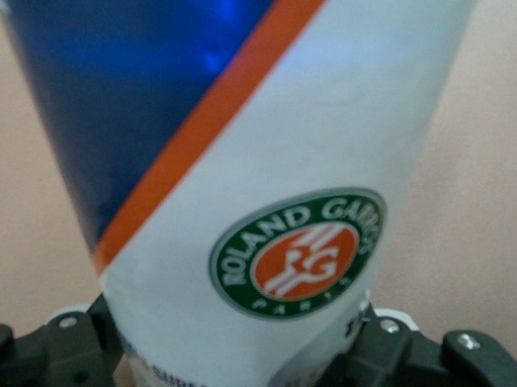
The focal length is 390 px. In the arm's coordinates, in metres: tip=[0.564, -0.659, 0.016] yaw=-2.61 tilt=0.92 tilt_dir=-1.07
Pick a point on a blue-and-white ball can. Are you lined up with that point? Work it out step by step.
Blue-and-white ball can: at (241, 134)
Spot straight below the gripper: (240, 313)
Offset right in the picture ~ 0.003 m
Offset up in the picture ~ -0.033 m (measured parallel to the ground, though from here the point appears above the landing spot)
Picture right, in the arm's axes = (cos(yaw), sin(yaw)) = (cos(-2.61), sin(-2.61)) = (-0.862, -0.507)
Picture up, in the arm's axes = (-sin(yaw), cos(yaw)) = (0.507, -0.862)
Move = offset right * picture right + offset up * picture up = 0.003 * (-0.862, -0.507) + (-0.033) * (0.507, -0.862) = (-0.019, 0.027) m
Goal = tip + move = (0.564, -0.659) + (-0.019, 0.027) = (0.545, -0.632) m
Distance to move = sqrt((-0.019)**2 + 0.027**2) = 0.033 m
Lined up (within 0.02 m)? 0.033 >= 0.02, so no
